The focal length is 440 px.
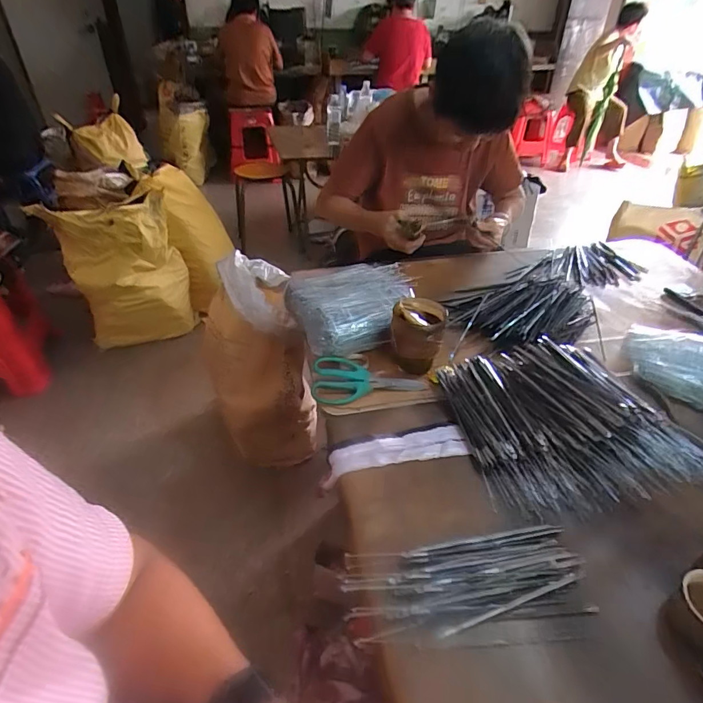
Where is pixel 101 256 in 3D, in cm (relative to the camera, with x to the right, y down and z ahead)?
(-87.2, -33.0, 153.0)

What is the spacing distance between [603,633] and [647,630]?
4.7 centimetres

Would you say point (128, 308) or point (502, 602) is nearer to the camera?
point (502, 602)

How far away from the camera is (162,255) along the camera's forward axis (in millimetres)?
1631

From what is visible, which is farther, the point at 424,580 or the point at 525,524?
the point at 525,524

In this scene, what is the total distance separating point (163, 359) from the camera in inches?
69.58

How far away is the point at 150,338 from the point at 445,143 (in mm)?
1306

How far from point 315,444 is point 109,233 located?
98.0cm

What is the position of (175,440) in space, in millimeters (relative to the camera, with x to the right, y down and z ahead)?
(-575, 290, 1431)

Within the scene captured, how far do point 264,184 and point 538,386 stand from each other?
8.070 ft

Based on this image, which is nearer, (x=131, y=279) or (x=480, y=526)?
(x=480, y=526)

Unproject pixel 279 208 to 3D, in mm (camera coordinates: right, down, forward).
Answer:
(-430, -855, 2628)

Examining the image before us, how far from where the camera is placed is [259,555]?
114.3 centimetres

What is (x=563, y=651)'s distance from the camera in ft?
1.38

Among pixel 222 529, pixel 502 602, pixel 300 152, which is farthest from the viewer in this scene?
pixel 300 152

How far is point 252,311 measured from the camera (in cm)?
110.7

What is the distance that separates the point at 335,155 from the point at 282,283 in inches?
43.53

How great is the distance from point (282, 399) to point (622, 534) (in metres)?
0.85

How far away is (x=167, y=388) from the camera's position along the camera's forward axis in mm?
1643

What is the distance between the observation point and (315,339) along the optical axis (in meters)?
0.74

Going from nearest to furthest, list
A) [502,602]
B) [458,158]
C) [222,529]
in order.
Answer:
[502,602], [458,158], [222,529]

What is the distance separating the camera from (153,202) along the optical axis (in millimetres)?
1535

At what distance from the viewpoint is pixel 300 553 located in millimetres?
1125
